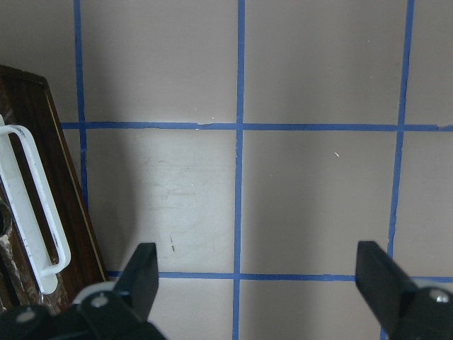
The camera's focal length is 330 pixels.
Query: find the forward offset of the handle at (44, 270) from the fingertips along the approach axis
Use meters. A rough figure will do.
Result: 0.16
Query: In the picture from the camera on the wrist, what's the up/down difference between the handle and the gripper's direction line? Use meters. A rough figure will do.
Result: down: 0.10
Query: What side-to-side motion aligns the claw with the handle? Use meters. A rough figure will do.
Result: left: 0.21
